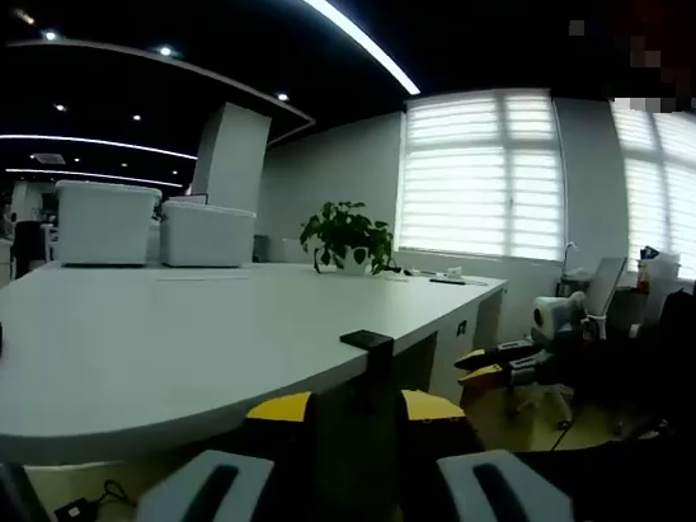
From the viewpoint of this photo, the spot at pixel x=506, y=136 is 2.13m away.
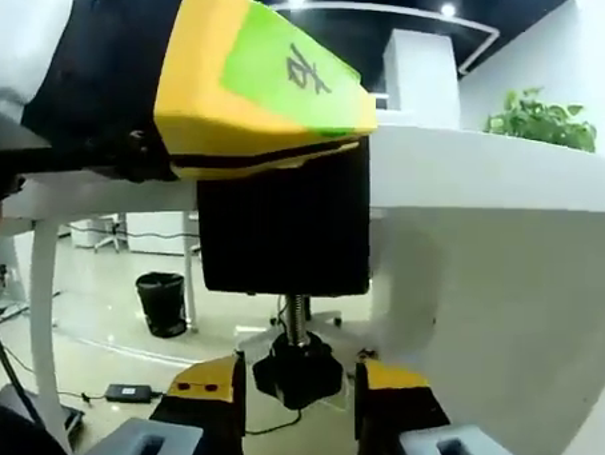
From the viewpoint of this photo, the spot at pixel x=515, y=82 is 2.21m away.
